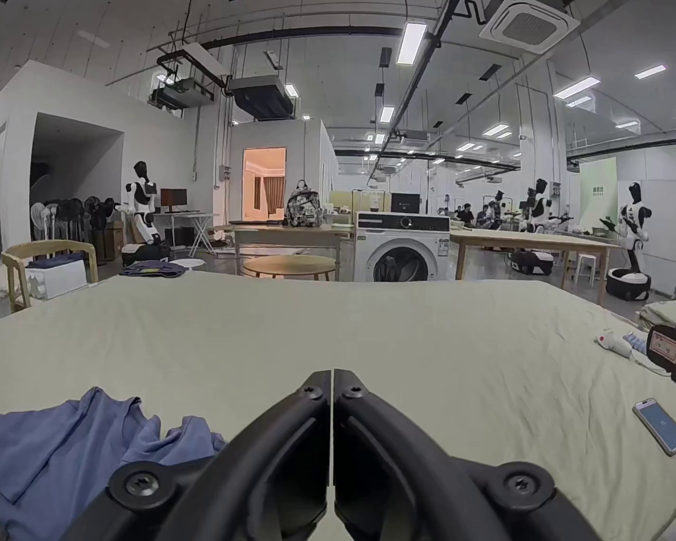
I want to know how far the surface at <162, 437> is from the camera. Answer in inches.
11.3 in
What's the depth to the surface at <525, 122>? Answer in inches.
201.6 in
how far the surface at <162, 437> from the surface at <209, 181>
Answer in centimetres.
638.9 cm
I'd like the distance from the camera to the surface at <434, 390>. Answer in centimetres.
44.3 cm
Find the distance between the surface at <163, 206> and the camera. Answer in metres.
4.773 m
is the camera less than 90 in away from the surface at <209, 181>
No
